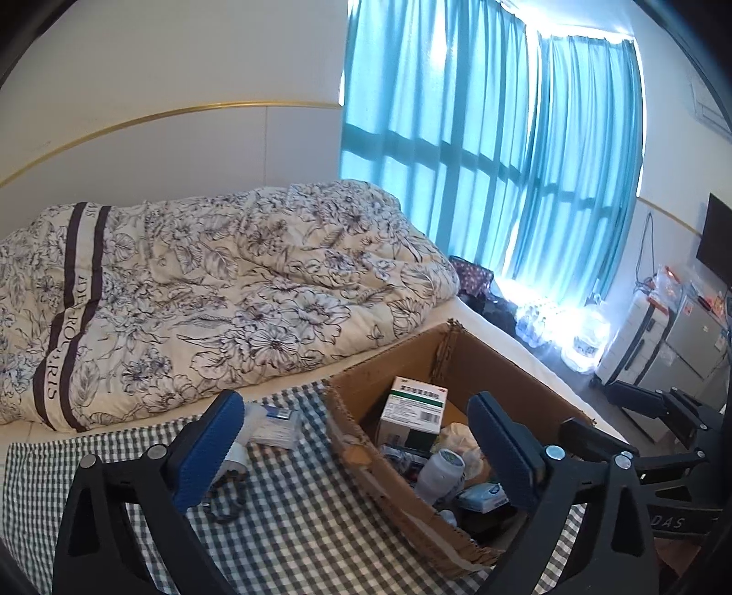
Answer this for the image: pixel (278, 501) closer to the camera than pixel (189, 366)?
Yes
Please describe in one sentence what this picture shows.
The picture shows a bedroom in which an open cardboard box of assorted items rests on a checked cloth beside a bunched-up floral duvet, with blue-green curtains in the background and dark gripper parts in the foreground.
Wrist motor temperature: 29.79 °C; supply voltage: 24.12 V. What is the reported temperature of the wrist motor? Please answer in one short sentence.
The wrist motor temperature is 29.79 °C.
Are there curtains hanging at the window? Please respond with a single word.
Yes
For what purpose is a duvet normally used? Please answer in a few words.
Keeping warm in bed
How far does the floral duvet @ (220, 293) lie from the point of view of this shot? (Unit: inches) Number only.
23.0
